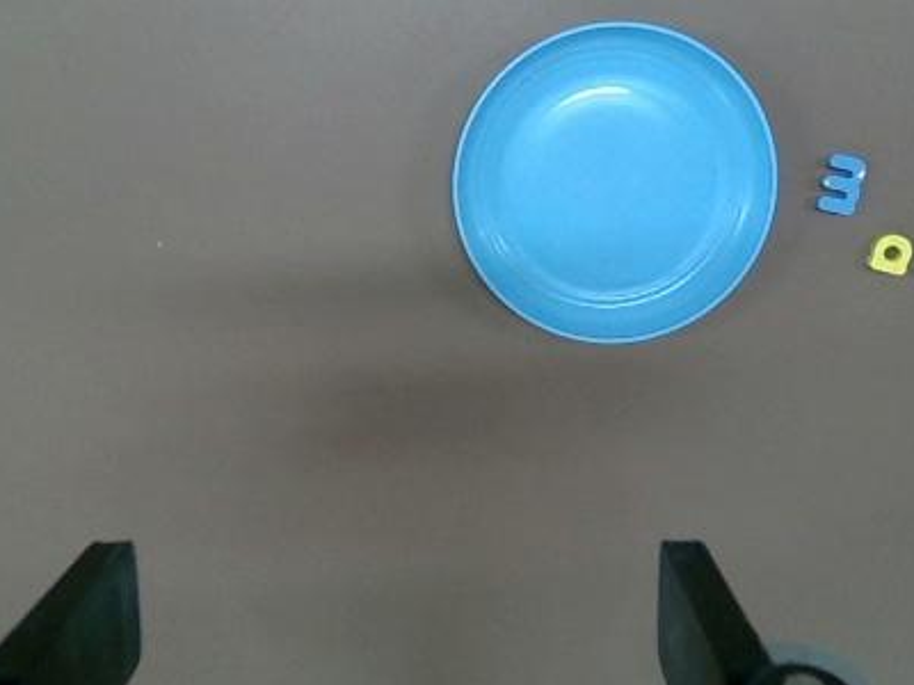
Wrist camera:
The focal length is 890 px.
gripper tip distance to the blue plate @ <615, 160> (cm): 41.8
